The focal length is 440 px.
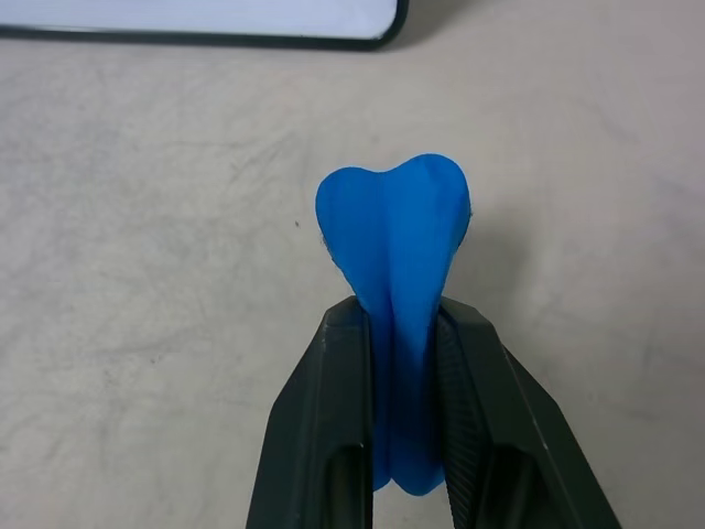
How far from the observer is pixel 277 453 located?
0.060 metres

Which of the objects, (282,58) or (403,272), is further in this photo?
(282,58)

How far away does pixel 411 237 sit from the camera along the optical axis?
89 mm

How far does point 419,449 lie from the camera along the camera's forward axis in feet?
0.263

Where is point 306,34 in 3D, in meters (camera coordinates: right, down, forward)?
(-0.016, -0.090, 0.170)

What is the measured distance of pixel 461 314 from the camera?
81 millimetres

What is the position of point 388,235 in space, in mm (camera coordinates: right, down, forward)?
(9, -6, 92)

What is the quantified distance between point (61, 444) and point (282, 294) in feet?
0.258

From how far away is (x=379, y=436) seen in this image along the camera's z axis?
0.081m

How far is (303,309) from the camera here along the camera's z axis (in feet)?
0.462

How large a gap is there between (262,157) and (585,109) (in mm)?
124

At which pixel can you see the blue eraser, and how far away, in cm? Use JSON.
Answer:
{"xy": [394, 249], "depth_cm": 8.9}

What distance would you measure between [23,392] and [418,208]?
0.434ft

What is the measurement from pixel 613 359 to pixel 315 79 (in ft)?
0.472

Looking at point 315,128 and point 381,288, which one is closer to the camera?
point 381,288

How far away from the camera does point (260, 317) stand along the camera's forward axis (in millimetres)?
140

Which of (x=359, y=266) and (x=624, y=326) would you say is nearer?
(x=359, y=266)

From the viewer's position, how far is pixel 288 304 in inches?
5.57
